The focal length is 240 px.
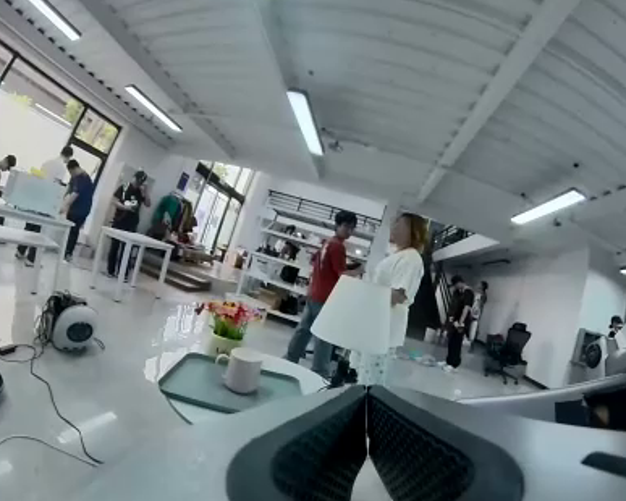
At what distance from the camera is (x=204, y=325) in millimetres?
2848

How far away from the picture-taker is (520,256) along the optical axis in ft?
13.89

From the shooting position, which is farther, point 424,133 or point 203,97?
point 203,97

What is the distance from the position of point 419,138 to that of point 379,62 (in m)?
1.12

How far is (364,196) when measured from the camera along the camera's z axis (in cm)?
439.3

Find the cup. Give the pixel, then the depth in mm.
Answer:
[241,370], 545 mm

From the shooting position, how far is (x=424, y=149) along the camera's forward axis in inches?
110.14

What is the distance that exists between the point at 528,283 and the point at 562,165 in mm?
3180

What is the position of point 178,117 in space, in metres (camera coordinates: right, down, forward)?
(-2.315, -2.226, 3.800)

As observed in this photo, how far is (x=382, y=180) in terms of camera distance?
4108 mm

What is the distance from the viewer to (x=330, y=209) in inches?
210.31

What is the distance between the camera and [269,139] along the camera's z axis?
13.157 ft

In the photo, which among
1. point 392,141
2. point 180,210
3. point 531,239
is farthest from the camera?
point 180,210

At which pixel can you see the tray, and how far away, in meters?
(193, 385), 0.522 meters

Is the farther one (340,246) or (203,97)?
(203,97)

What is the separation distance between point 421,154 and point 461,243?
253.3 centimetres

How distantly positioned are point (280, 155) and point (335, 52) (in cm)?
270.9

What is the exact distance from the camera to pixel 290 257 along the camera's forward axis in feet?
13.67

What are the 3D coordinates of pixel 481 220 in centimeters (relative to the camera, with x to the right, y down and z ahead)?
(307.9, -61.3, 386.8)
